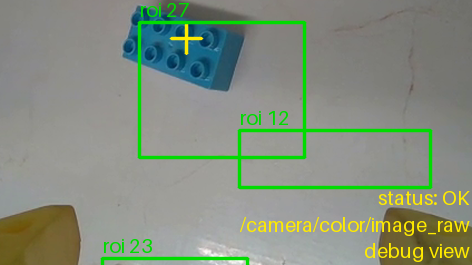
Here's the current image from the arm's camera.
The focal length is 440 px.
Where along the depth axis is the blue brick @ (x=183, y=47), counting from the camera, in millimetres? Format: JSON {"answer_mm": 233}
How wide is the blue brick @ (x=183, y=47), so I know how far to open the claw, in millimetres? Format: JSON {"answer_mm": 31}
